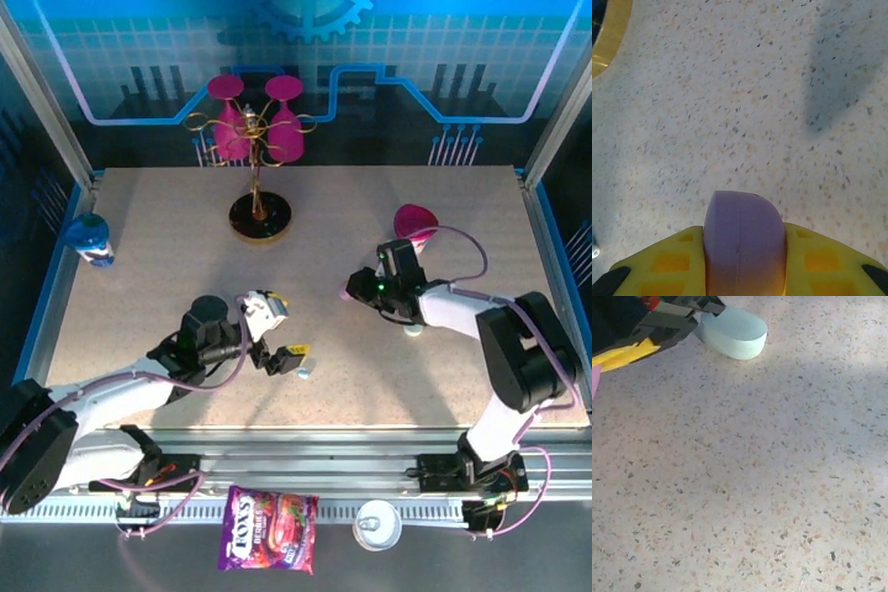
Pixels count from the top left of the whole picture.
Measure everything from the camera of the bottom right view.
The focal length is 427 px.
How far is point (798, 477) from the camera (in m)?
0.277
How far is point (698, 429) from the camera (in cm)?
30.6
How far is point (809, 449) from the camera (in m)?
0.293
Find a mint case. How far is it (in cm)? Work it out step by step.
Pixel: (734, 334)
Edges: (720, 353), (743, 309)
Span in pixels = sqrt((743 - 720)^2 + (353 - 309)^2) = 50 px
Real span: about 4.4 cm
Distance from the camera = focal length * real span / span in pixels = 427 * 4.4 / 50 = 37.6 cm
